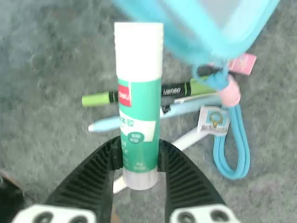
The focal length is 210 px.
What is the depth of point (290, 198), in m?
0.25
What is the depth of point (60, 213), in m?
0.07
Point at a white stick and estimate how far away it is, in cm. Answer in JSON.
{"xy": [186, 138], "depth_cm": 21.8}
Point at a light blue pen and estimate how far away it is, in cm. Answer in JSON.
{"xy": [107, 123], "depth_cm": 21.0}
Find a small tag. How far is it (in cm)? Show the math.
Location: (213, 122)
Edge pixels: (199, 118), (229, 123)
Size in pixels = √((229 − 199)² + (123 − 118)²) = 30 px
Actual size ≈ 3.2 cm
Distance from the camera = focal length × actual size ÷ size in pixels = 210 × 3.2 ÷ 30 = 22.4 cm
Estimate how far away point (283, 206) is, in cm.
25.5
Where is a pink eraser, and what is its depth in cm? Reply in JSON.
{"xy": [243, 62], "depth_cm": 18.9}
